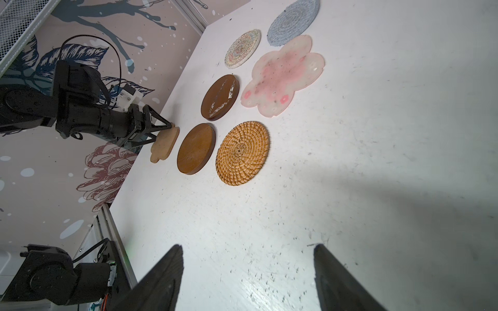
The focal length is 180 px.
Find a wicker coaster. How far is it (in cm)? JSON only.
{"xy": [242, 151], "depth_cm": 28.3}
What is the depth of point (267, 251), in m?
0.202
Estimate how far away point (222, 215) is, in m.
0.263
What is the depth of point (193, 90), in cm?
51.5
